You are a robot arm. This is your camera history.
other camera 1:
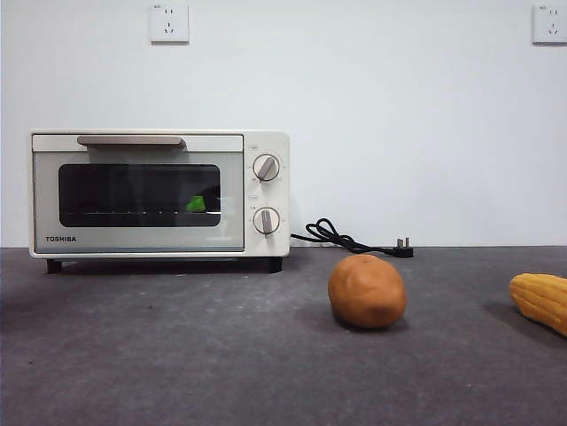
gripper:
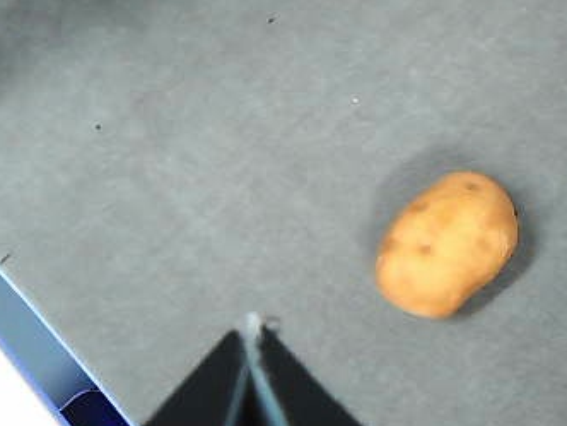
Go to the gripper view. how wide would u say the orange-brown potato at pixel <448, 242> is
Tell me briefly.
Best guess: 6.2 cm.
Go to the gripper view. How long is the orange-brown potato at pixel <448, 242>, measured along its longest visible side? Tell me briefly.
I make the orange-brown potato at pixel <448, 242> about 9.1 cm.
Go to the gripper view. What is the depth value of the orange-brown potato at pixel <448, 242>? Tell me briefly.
It's roughly 41.7 cm from the lens.
